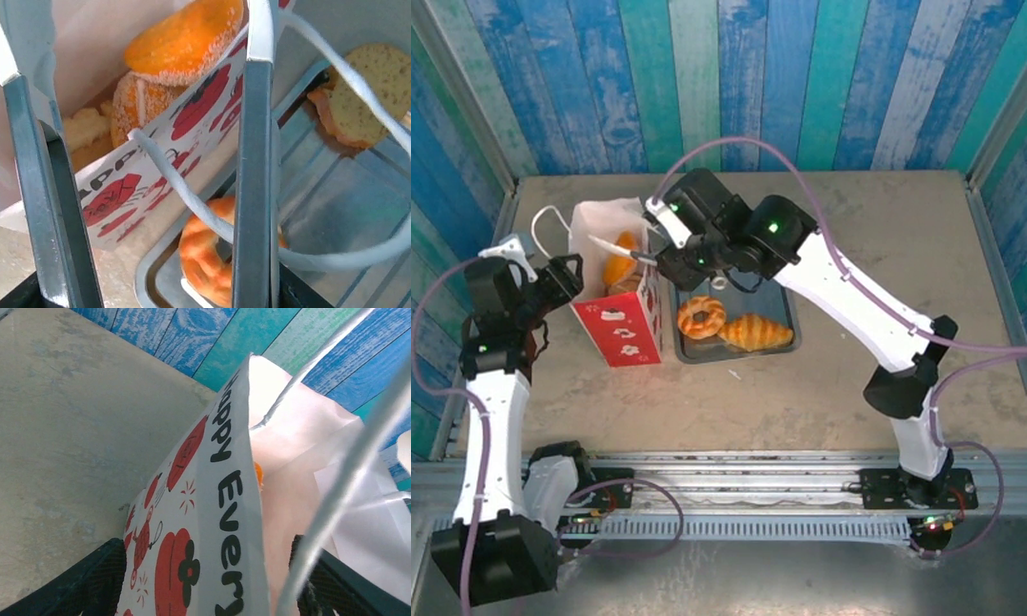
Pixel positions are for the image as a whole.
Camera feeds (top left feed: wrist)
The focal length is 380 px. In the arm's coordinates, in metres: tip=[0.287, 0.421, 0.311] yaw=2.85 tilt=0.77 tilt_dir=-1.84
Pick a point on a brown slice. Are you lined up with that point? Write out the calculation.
Brown slice: at (391, 80)
Spot straight below the gripper: (172, 269)
Offset right in the image ~ 0.231 m
Offset up in the image ~ 0.185 m
Image right, in the arm's axes = (cos(yaw), sin(yaw)) = (cos(2.85), sin(2.85)) = (-0.958, 0.287)
Image up, in the arm's axes = (-sin(yaw), cos(yaw)) = (-0.287, -0.958)
Move = offset right * image right + offset up * image up = 0.231 * (-0.958, 0.287) + 0.185 * (-0.287, -0.958) = (-0.274, -0.111) m
Target = tip + move = (0.287, 0.421) + (-0.274, -0.111) = (0.013, 0.310) m
Length of the move = sqrt((-0.274)**2 + (-0.111)**2) = 0.296 m
Lined up (within 0.02 m)? 0.296 >= 0.02, so no
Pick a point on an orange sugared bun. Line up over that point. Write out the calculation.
Orange sugared bun: at (186, 30)
Spot straight below the gripper: (172, 269)
Offset right in the image ~ 0.015 m
Offset up in the image ~ 0.166 m
Image right, in the arm's axes = (cos(yaw), sin(yaw)) = (cos(2.85), sin(2.85)) = (-0.958, 0.287)
Image up, in the arm's axes = (-sin(yaw), cos(yaw)) = (-0.287, -0.958)
Move = offset right * image right + offset up * image up = 0.015 * (-0.958, 0.287) + 0.166 * (-0.287, -0.958) = (-0.062, -0.155) m
Target = tip + move = (0.287, 0.421) + (-0.062, -0.155) = (0.225, 0.266) m
Length of the move = sqrt((-0.062)**2 + (-0.155)**2) = 0.167 m
Lined up before moving (within 0.02 m)? 0.167 >= 0.02, so no
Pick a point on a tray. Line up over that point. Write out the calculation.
Tray: at (347, 214)
Spot straight below the gripper: (172, 269)
Offset right in the image ~ 0.184 m
Offset up in the image ~ 0.053 m
Image right, in the arm's axes = (cos(yaw), sin(yaw)) = (cos(2.85), sin(2.85)) = (-0.958, 0.287)
Image up, in the arm's axes = (-sin(yaw), cos(yaw)) = (-0.287, -0.958)
Move = offset right * image right + offset up * image up = 0.184 * (-0.958, 0.287) + 0.053 * (-0.287, -0.958) = (-0.191, 0.002) m
Target = tip + move = (0.287, 0.421) + (-0.191, 0.002) = (0.096, 0.423) m
Length of the move = sqrt((-0.191)**2 + 0.002**2) = 0.191 m
Lined up before moving (within 0.02 m)? 0.191 >= 0.02, so no
